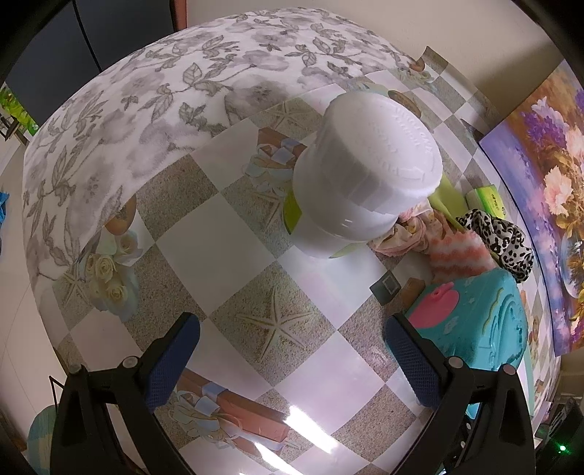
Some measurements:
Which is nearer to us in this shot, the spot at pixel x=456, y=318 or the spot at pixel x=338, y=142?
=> spot at pixel x=338, y=142
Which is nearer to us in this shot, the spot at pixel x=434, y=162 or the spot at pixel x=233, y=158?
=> spot at pixel x=434, y=162
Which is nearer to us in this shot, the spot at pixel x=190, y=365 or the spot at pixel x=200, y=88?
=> spot at pixel x=190, y=365
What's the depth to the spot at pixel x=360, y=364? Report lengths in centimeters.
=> 15
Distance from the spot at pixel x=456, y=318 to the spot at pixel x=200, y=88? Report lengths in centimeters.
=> 30
